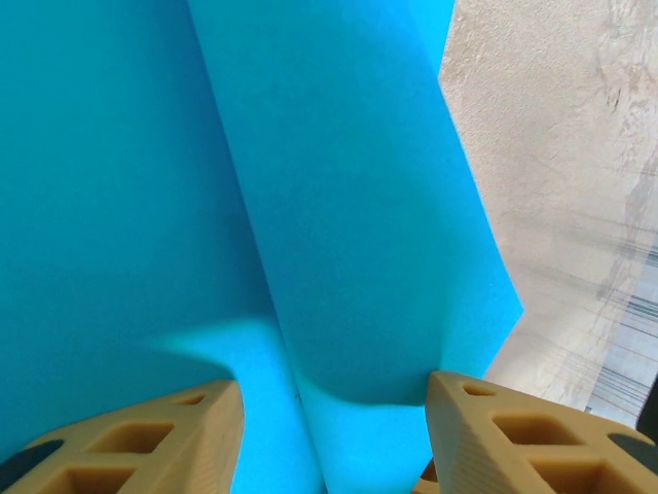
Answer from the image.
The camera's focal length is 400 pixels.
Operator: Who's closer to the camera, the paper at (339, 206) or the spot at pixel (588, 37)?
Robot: paper at (339, 206)
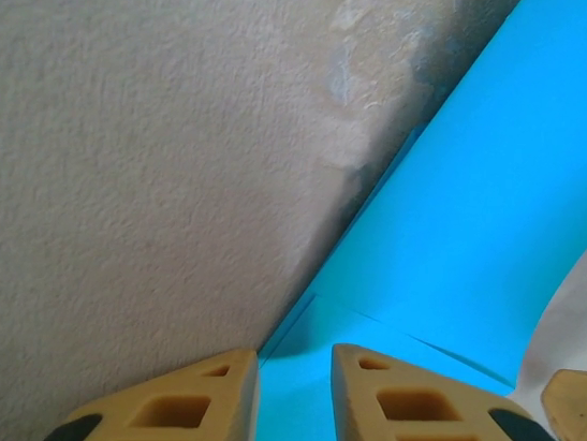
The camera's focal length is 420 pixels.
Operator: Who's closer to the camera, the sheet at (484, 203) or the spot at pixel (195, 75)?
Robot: spot at pixel (195, 75)
